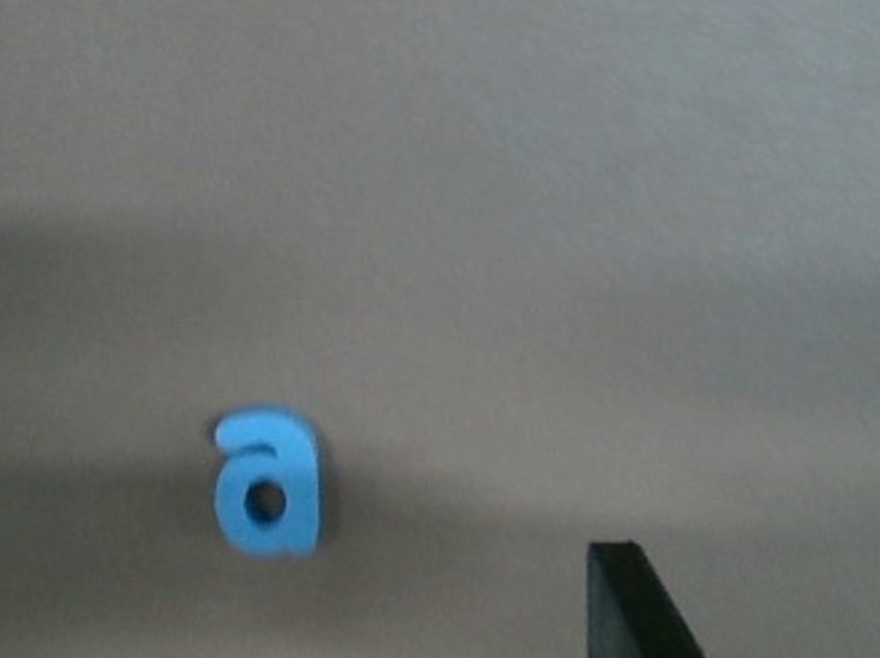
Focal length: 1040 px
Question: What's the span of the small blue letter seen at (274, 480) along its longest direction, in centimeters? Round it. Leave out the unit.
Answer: 3

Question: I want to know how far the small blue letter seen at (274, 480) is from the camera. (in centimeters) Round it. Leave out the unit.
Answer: 24

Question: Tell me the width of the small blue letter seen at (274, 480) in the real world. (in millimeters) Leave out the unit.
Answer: 24

